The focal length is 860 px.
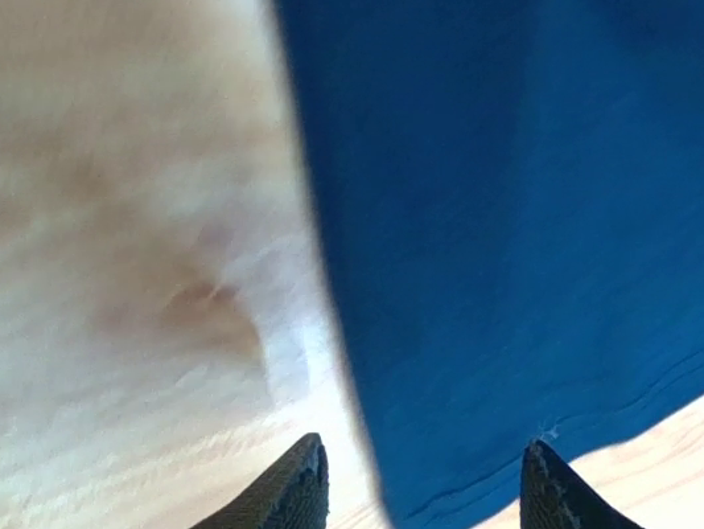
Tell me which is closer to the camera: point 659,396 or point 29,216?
point 29,216

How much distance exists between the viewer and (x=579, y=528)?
0.096 meters

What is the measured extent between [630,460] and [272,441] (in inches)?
4.80

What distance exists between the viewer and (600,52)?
0.437 ft

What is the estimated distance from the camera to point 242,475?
166 millimetres

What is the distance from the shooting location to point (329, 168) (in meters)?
0.128

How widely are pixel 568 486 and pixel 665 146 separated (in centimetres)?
7.1

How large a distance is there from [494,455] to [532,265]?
0.060 meters

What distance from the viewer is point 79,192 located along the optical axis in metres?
0.114

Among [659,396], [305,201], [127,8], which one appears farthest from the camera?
[659,396]

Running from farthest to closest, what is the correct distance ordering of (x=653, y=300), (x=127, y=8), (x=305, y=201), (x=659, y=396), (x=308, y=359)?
1. (x=659, y=396)
2. (x=653, y=300)
3. (x=308, y=359)
4. (x=305, y=201)
5. (x=127, y=8)

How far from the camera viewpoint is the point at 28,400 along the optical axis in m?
0.132

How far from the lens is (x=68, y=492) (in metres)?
0.148

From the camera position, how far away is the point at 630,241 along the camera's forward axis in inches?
6.59

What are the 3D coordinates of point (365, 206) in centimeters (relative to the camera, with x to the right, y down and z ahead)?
(0.2, -0.9, 13.5)

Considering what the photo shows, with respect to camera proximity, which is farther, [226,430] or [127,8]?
[226,430]

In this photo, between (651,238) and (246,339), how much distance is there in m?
0.084

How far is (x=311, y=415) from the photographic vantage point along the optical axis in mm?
162

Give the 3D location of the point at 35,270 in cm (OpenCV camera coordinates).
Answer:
(-4.2, 0.1, 11.8)

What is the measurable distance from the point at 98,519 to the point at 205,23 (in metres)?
0.094

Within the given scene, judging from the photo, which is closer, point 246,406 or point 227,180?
point 227,180

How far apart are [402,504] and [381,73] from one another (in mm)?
112

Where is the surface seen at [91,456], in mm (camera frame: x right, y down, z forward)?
(-43, 32, 145)
